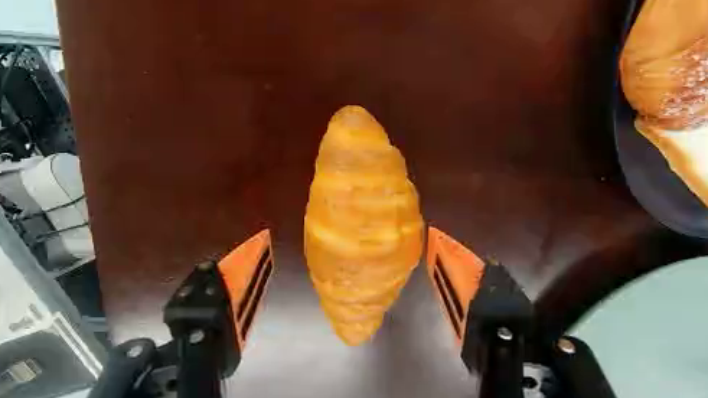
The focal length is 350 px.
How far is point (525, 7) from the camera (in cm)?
19.4
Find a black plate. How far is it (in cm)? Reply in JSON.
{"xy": [666, 199], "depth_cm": 24.2}
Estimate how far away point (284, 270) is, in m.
0.223
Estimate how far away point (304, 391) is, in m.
0.258
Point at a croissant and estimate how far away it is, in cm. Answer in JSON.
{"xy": [365, 218], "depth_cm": 17.3}
